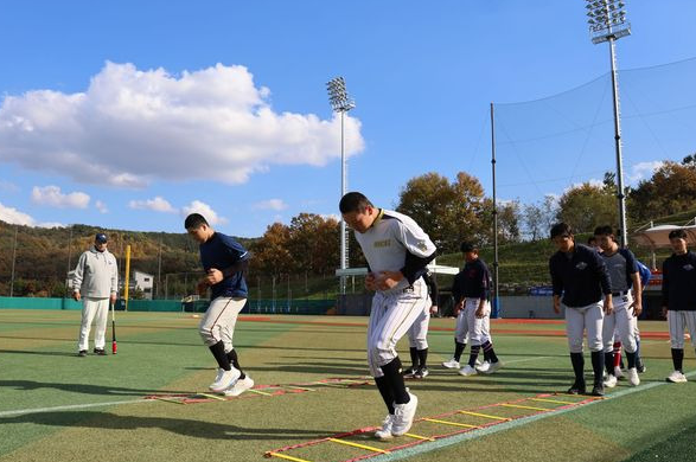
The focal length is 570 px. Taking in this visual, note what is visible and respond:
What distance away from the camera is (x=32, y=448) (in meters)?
4.06

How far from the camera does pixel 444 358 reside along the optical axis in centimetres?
1096

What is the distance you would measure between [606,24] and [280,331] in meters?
23.7

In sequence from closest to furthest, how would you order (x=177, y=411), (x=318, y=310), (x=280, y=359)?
(x=177, y=411), (x=280, y=359), (x=318, y=310)

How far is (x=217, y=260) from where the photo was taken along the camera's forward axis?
671 centimetres

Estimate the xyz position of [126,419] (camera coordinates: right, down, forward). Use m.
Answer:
(-1.96, 1.67, 5.05)

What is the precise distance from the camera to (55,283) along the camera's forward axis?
7576 cm

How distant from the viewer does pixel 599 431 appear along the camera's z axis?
468cm

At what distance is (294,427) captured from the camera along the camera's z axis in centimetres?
482

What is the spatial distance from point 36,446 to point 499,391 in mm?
4940

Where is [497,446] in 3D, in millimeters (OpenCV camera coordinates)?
(1094, 1576, 4164)

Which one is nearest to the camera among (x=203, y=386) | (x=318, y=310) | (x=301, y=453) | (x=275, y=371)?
(x=301, y=453)

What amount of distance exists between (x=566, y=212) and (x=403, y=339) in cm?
6627

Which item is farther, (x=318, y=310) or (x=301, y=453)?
(x=318, y=310)

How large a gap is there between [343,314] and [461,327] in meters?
43.6

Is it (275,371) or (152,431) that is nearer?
(152,431)

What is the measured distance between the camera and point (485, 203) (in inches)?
3025

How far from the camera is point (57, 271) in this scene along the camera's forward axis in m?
80.0

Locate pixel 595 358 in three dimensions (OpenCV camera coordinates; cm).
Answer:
(293, 151, 671)

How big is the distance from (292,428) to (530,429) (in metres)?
1.98

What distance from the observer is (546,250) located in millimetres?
64430

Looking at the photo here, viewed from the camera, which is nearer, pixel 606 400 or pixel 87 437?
pixel 87 437

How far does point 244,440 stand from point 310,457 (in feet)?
2.44
